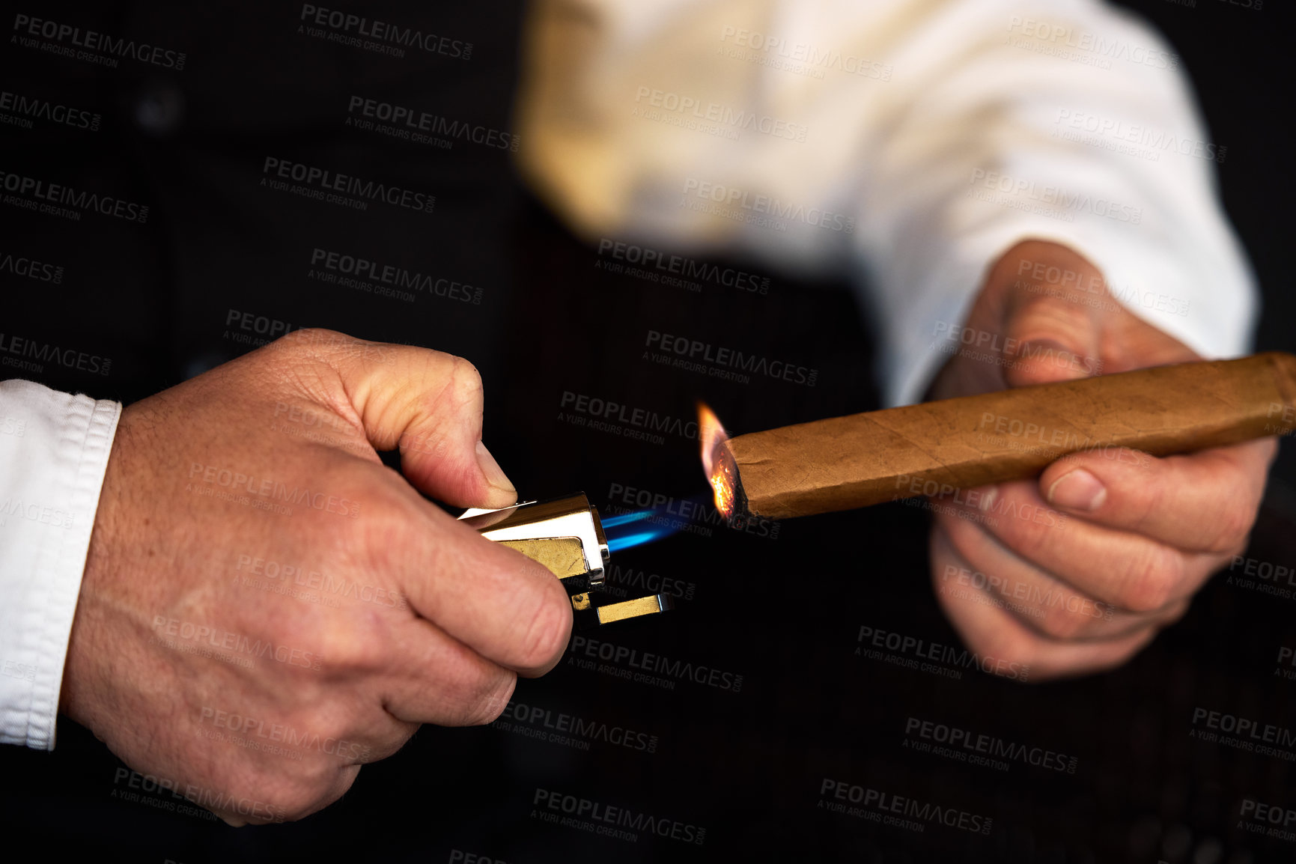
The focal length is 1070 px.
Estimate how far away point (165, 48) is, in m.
0.42
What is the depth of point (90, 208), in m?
0.42
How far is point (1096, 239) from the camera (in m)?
0.42
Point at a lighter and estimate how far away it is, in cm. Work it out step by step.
Pixel: (565, 552)
Edges: (475, 508), (650, 614)
Size in pixels = sqrt((650 - 475)^2 + (614 - 508)^2) = 205 px
True size: about 5.5 cm
Distance = focal length * true size / size in pixels = 1070 * 5.5 / 205 = 28.7 cm
